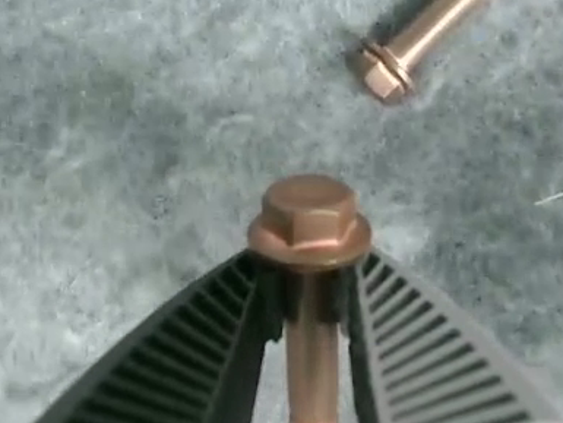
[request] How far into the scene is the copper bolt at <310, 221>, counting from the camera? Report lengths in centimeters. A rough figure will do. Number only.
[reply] 12
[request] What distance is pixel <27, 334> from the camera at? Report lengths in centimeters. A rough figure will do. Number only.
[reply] 21
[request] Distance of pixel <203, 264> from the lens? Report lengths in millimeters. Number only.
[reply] 199
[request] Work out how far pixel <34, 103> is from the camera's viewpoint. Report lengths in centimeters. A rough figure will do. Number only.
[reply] 19
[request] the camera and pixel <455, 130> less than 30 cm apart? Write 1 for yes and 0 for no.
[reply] 1
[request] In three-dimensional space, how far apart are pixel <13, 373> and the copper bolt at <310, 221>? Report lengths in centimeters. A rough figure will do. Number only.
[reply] 14
